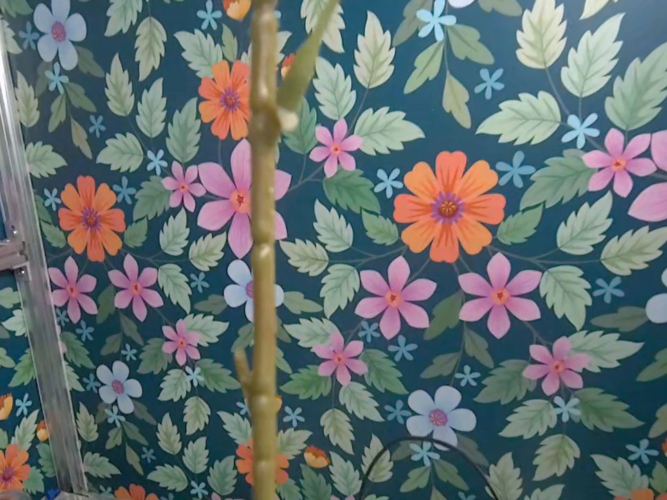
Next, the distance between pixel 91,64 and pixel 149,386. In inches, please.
around 18.0 inches
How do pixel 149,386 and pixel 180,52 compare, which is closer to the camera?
pixel 180,52
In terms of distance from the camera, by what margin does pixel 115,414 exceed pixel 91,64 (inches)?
around 4.9 inches
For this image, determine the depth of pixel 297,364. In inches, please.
around 26.0 inches
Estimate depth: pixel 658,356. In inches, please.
around 22.5 inches
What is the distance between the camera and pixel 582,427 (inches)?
around 23.8 inches
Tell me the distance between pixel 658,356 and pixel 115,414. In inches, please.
around 30.3 inches
